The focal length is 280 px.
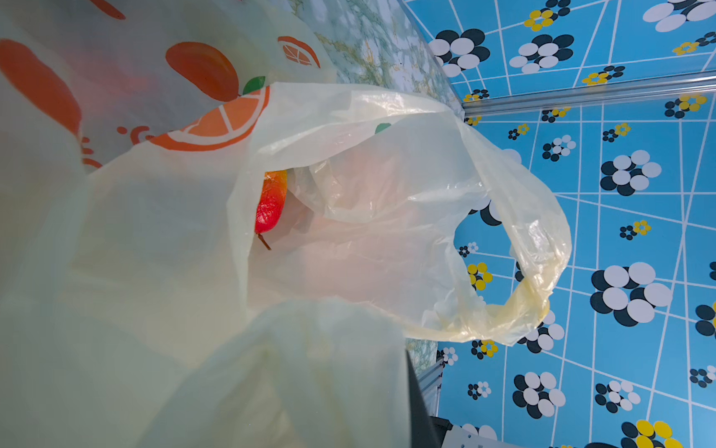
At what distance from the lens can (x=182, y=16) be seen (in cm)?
19.7

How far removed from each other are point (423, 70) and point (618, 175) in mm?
536

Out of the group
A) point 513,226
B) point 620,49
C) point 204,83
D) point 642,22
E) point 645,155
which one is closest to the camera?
point 513,226

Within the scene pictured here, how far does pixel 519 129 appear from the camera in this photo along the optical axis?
0.760 metres

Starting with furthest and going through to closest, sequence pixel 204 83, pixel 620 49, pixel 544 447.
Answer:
1. pixel 544 447
2. pixel 620 49
3. pixel 204 83

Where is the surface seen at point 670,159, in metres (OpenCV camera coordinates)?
(0.717, -0.135, 0.554)

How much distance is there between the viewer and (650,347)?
0.558 metres

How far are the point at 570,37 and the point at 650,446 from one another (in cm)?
81.9

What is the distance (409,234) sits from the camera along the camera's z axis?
27.4cm

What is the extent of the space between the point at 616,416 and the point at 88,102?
95.1 centimetres

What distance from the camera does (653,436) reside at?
547 mm

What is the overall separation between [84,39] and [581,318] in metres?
0.893

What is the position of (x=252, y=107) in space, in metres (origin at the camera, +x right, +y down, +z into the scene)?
(-0.055, -0.058, 0.152)

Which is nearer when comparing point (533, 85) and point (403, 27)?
point (403, 27)

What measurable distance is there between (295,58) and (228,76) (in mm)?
57

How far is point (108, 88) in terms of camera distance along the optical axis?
180mm

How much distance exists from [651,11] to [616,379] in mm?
708

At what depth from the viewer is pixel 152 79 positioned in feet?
0.629

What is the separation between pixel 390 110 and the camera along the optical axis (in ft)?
0.505

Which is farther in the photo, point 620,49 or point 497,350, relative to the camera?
point 497,350

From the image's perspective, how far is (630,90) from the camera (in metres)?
0.590

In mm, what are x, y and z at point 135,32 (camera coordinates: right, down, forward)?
(-137, -112, 185)

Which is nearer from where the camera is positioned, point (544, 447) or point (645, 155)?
point (645, 155)
